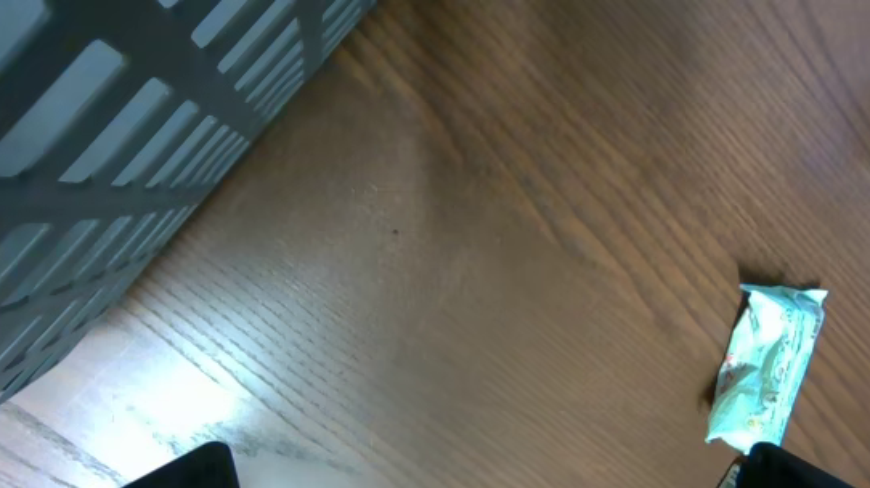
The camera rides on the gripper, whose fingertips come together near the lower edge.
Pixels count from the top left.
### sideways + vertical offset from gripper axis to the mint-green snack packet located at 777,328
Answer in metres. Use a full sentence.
The alignment correction needed for the mint-green snack packet located at 777,328 in the gripper frame is 0.189 m to the right and 0.096 m down.

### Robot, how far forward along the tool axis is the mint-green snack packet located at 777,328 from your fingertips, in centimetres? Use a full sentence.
The mint-green snack packet located at 777,328 lies ahead of the gripper tips, along the gripper axis, by 21.8 cm.

